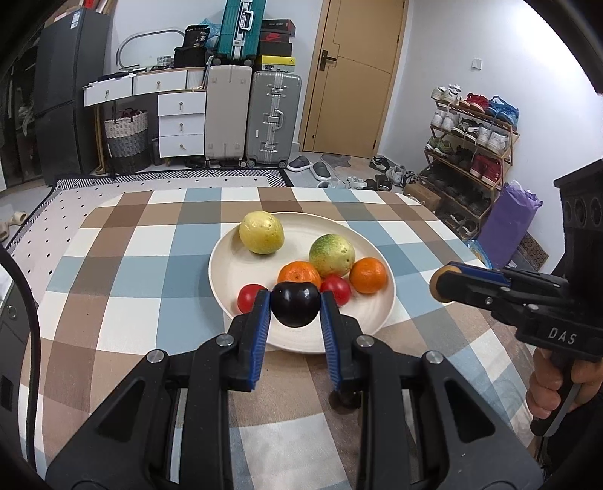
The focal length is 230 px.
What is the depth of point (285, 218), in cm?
31.0
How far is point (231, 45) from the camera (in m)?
1.110
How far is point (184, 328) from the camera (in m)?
0.183
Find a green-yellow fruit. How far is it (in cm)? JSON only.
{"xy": [332, 255], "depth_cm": 22.7}
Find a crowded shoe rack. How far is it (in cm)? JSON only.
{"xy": [470, 150], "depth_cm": 120.8}
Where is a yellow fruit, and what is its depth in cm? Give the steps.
Position in the image: (261, 233)
Opposite edges: (238, 233), (283, 233)
Span in the image = 283 - 238 = 45 px
Real span ≈ 5.1 cm
Depth = focal length · real span / span in the image = 230 · 5.1 / 45 = 26.1 cm
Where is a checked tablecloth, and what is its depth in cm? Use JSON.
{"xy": [124, 271], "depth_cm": 21.5}
